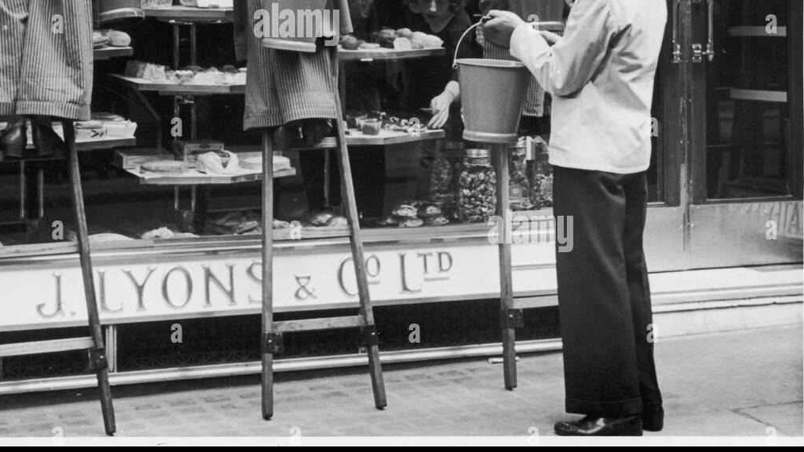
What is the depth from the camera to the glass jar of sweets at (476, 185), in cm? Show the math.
Edges: (476, 147), (476, 223)
True size parallel to the image plane ≈ 39.2 cm
Size in pixels = 223 - 147 = 76 px
Focal length ≈ 1290 px
Distance = focal length × true size / size in pixels = 1290 × 39.2 / 76 = 665.4 cm
